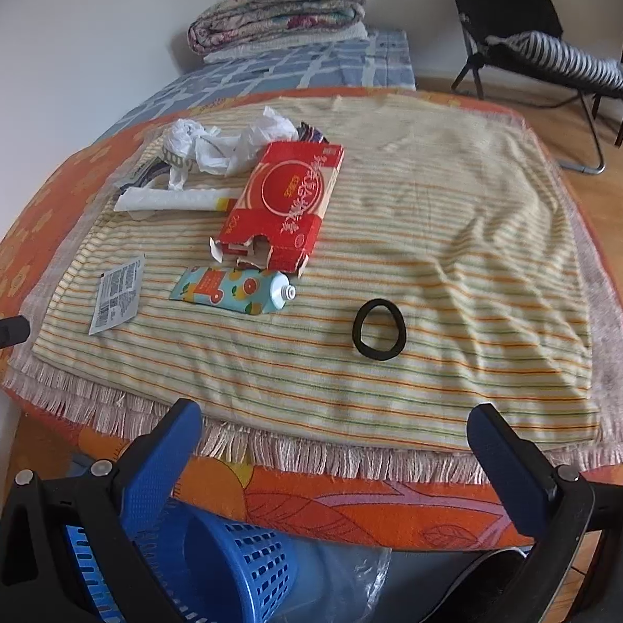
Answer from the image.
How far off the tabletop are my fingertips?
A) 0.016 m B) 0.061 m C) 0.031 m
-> B
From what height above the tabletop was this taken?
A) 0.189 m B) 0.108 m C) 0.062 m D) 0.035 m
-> A
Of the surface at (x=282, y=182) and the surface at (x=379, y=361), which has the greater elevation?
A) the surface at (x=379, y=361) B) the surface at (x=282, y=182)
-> B
